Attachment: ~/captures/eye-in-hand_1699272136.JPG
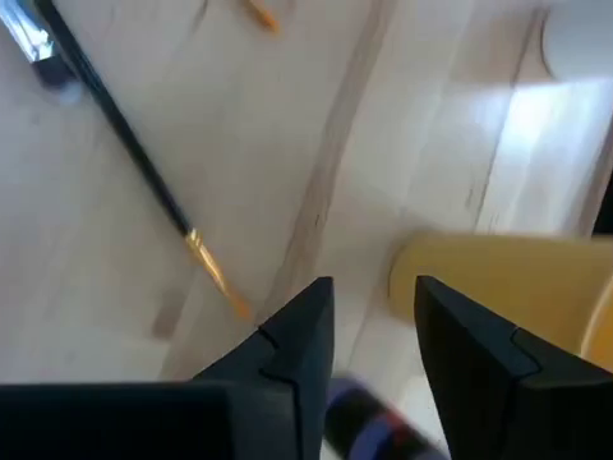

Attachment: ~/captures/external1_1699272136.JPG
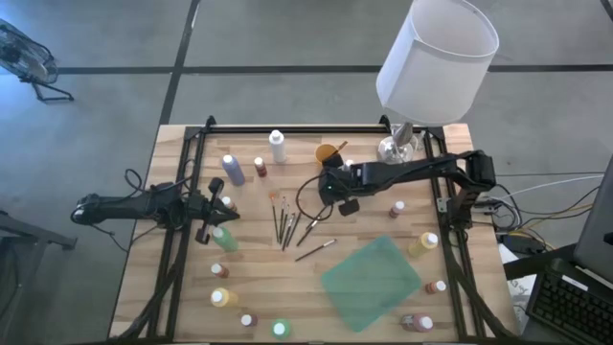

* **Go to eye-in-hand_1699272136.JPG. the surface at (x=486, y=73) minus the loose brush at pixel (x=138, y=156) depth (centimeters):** 7
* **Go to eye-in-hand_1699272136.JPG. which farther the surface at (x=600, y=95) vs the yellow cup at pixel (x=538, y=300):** surface at (x=600, y=95)
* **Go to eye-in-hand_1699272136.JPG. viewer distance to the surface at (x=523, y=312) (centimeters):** 13
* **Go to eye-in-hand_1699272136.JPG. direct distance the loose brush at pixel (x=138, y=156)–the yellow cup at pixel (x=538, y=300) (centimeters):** 15
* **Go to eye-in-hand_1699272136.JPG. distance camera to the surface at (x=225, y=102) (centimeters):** 16
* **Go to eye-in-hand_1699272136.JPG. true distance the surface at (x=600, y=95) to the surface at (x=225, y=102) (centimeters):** 27
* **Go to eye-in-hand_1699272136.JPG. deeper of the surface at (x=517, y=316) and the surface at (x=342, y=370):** surface at (x=342, y=370)
